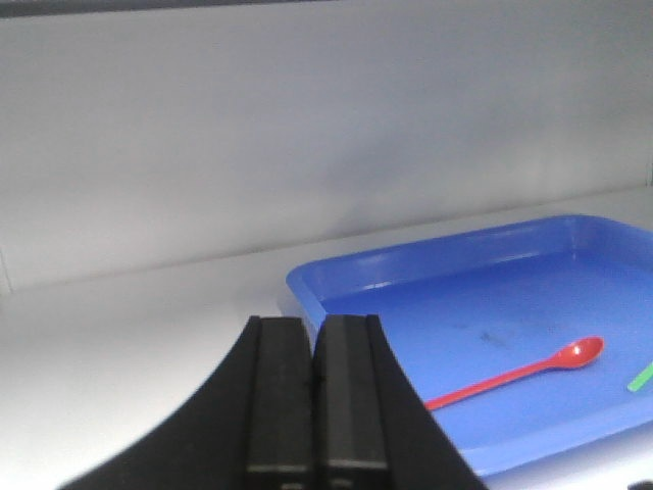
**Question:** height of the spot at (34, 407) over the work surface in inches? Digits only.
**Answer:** 0.0

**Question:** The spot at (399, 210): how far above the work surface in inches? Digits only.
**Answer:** 0.7

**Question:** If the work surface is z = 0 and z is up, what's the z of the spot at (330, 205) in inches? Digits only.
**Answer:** 1.5

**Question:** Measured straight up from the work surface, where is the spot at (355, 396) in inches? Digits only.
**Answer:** 5.9

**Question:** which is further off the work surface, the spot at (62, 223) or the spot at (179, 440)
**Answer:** spot at (179, 440)

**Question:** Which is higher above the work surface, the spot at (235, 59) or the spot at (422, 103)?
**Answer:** spot at (235, 59)

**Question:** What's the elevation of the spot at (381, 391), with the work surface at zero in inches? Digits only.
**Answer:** 5.9

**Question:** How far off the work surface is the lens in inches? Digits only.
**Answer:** 7.9

